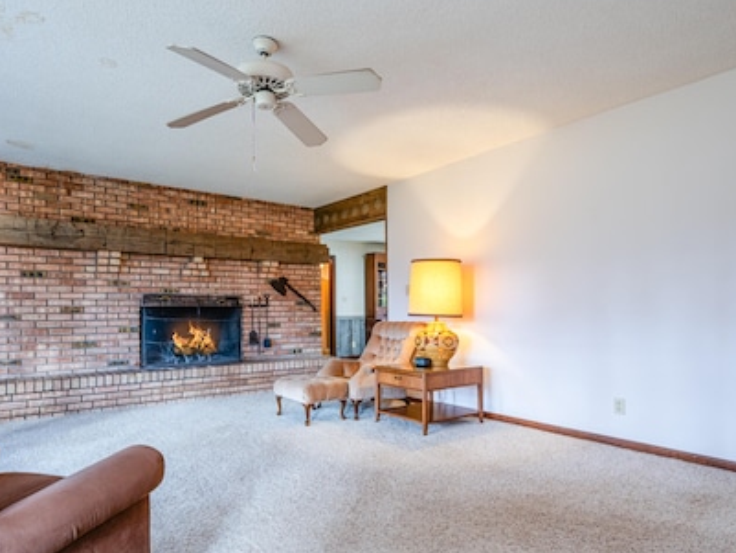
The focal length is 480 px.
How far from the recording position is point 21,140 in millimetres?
3918

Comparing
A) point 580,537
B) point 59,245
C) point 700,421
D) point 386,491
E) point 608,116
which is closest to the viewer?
point 580,537

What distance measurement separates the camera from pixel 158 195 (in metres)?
5.36

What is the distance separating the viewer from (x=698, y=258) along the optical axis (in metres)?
3.15

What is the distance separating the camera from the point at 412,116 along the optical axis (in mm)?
3590

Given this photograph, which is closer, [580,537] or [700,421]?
[580,537]

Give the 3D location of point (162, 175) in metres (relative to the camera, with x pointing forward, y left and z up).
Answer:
(4.99, 2.13, 1.02)

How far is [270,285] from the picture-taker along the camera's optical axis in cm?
614

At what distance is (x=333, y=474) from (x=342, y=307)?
5553mm

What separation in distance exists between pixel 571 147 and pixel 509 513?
9.06 feet

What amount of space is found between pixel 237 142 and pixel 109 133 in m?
0.98

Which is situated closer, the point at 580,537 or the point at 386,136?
the point at 580,537

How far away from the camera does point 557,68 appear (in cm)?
298

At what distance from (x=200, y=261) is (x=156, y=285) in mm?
569

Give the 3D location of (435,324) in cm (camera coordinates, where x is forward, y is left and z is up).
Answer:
(431, -59, -44)

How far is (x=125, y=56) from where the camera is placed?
106 inches

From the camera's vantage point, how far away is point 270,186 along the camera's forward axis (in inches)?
215

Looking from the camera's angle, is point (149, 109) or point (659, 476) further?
point (149, 109)

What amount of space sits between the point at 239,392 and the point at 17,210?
2831 mm

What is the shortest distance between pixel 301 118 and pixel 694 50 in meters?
2.18

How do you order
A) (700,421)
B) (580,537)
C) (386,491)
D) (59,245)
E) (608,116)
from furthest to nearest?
(59,245), (608,116), (700,421), (386,491), (580,537)

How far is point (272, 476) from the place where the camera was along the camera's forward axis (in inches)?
107

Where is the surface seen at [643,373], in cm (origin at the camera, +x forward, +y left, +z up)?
(333, -186, -67)
